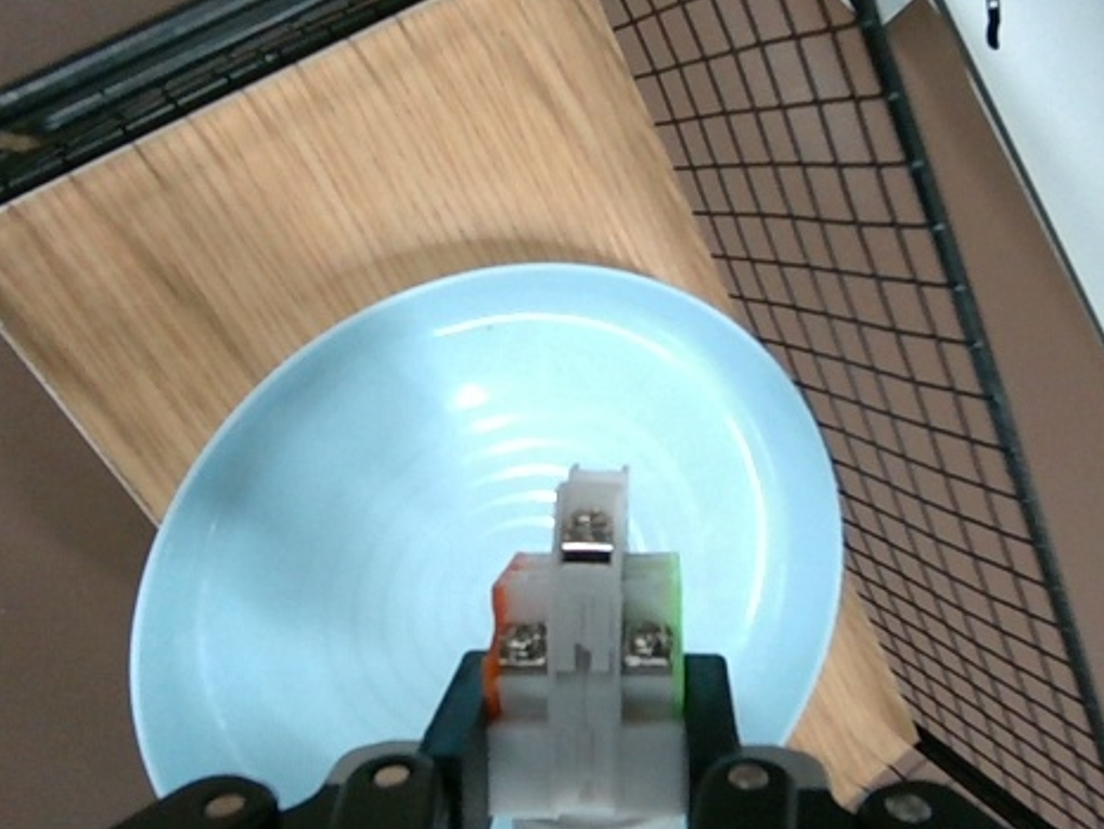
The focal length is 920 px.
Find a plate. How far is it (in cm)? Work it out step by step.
Position in the image: (358, 522)
Edge pixels: (148, 565), (832, 481)
Apparent size = sqrt((832 - 148)^2 + (565 - 481)^2) = 689 px
Physical size: about 17.1 cm
Depth = focal length * physical size / apparent size = 920 * 17.1 / 689 = 22.8 cm
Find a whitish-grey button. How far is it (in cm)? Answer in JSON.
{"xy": [586, 645], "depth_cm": 14.0}
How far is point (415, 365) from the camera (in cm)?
21.8
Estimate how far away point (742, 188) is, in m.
0.23
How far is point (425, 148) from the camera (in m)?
0.22
